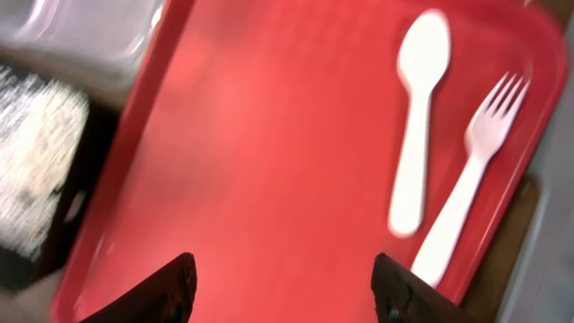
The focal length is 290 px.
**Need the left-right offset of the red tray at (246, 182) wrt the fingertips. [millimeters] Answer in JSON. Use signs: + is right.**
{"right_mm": -33}

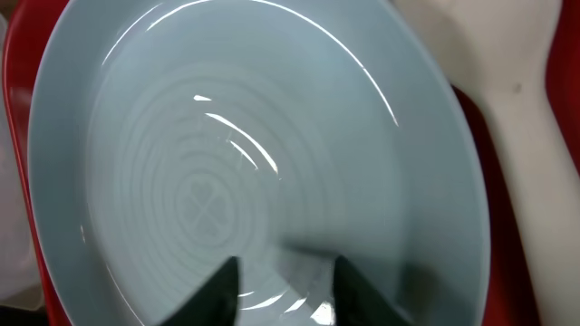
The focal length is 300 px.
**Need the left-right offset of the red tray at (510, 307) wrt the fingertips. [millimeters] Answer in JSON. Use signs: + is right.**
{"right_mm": 63}

